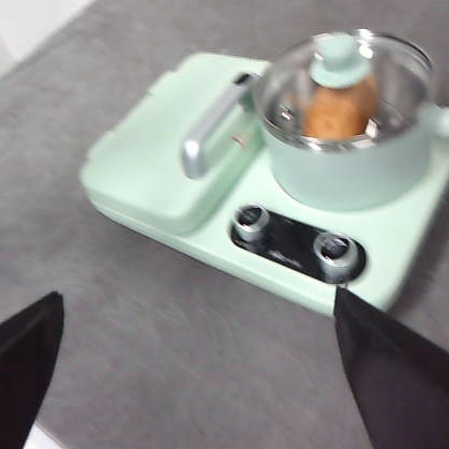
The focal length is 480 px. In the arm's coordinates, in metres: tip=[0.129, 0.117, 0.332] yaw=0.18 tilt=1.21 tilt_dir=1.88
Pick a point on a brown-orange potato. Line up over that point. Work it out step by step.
Brown-orange potato: pixel (338, 113)
Where the gripper would land: below the picture
Error right in the picture ~ 0.076 m
Error up in the picture ~ 0.293 m
Picture right, in the arm's axes = (cos(yaw), sin(yaw)) = (cos(0.18), sin(0.18)) = (0.984, 0.179)
Picture up, in the arm's axes = (-sin(yaw), cos(yaw)) = (-0.179, 0.984)
Move = error right * picture right + error up * picture up = 0.076 * (0.984, 0.179) + 0.293 * (-0.179, 0.984) = (0.022, 0.302) m
New position = tip + move = (0.129, 0.117) + (0.022, 0.302) = (0.151, 0.419) m
Distance to move = sqrt(0.022**2 + 0.302**2) = 0.303 m
Lined up to begin with (within 0.02 m)? 0.303 >= 0.02, so no
